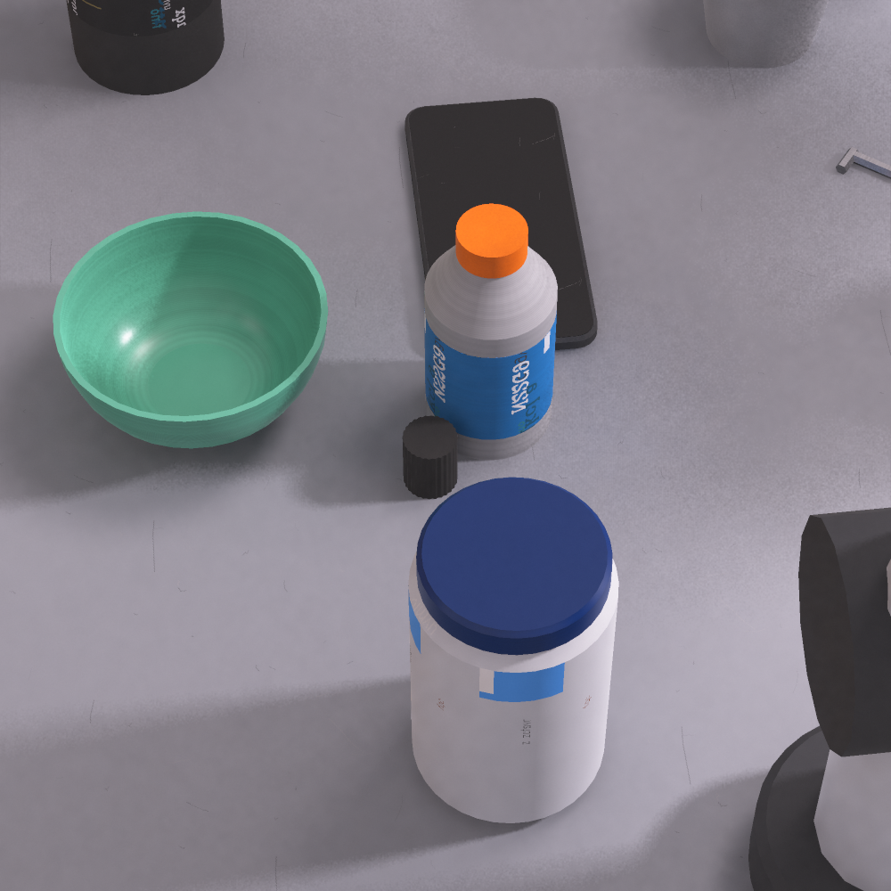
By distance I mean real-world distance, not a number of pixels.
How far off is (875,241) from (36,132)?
411 mm

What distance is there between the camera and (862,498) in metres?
1.135

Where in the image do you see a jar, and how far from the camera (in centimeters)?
(510,649), 93.5 centimeters

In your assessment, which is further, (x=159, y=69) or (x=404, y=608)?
(x=159, y=69)

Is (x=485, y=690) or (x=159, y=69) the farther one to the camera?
(x=159, y=69)

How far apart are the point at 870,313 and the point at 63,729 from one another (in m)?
0.419

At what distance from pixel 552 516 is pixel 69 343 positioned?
283mm

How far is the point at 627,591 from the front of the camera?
1106mm

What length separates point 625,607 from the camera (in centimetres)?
110.1

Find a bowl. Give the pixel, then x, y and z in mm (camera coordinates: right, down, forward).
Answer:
(192, 327), at (-116, -54, 1188)

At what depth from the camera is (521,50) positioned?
1305 millimetres

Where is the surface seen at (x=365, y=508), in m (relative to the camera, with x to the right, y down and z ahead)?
(-0.035, 0.027, 1.132)

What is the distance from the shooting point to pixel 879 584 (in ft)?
2.767

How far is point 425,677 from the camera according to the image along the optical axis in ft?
3.210

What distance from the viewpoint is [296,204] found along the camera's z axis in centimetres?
124.2

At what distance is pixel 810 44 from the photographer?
4.270 ft

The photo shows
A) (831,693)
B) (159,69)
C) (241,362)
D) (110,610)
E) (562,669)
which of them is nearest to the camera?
(831,693)

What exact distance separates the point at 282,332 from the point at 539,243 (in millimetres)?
133

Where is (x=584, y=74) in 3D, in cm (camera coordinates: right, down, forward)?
(6.9, -18.6, 129.5)
